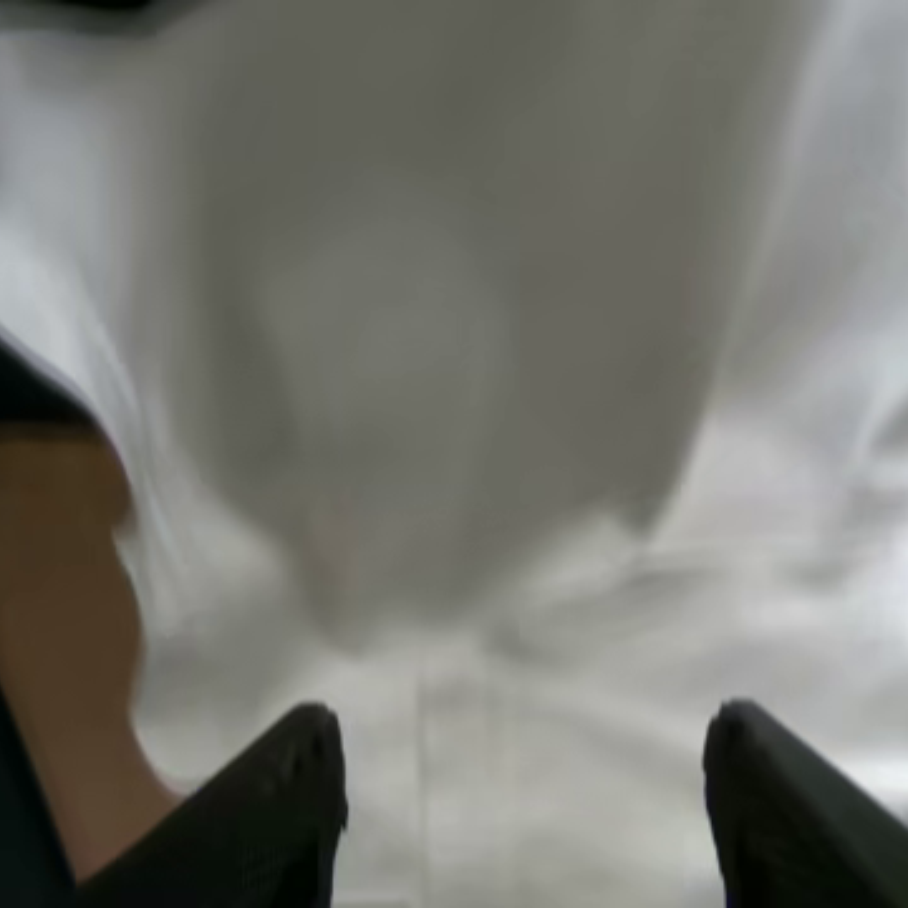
hmm, the white garment at <679, 354>... left of my hand or right? Use a full sentence.
=> Relative to the gripper, the white garment at <679, 354> is on the right.
How far ahead along the tool axis is the white garment at <679, 354> from the TCP (inches)? Use a full sentence.
=> To be level with the white garment at <679, 354>, the gripper must still advance 3 inches.
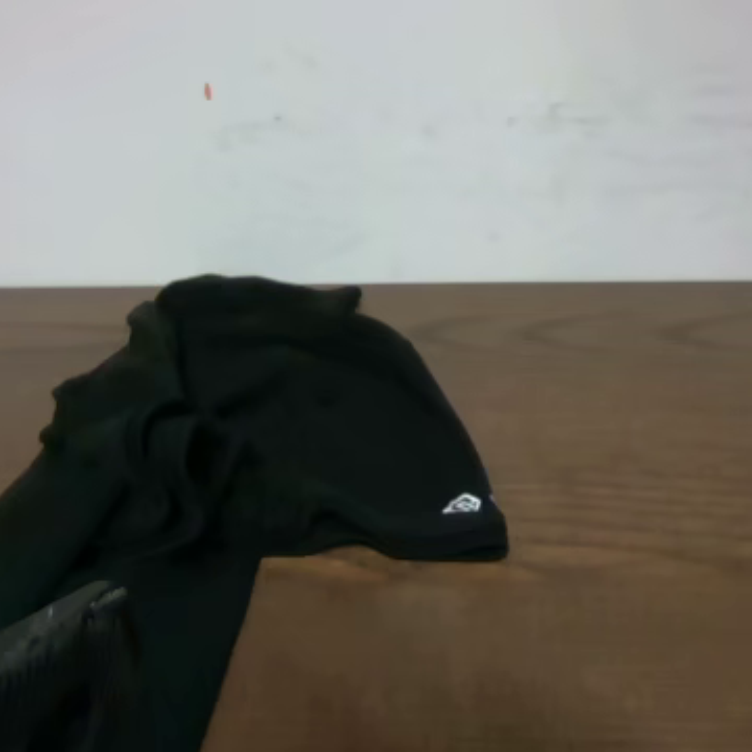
hmm, the black garment at <257, 437>... left of my hand or right? Use a full sentence.
=> Relative to the gripper, the black garment at <257, 437> is on the left.
How far ahead along the tool axis is the logo at <466, 502> from the TCP (inches)? Use a full sentence.
=> To be level with the logo at <466, 502>, the gripper must still advance 9 inches.
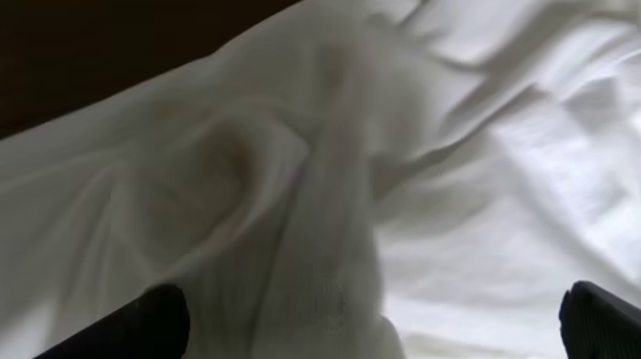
hmm, the white garment at <423, 157>... left of my hand or right? Use a full sentence.
=> Relative to the gripper, the white garment at <423, 157> is on the right.
How far ahead along the tool axis is the white garment at <423, 157> from the TCP (inches)? Use a full sentence.
=> To be level with the white garment at <423, 157>, the gripper must still advance 3 inches.
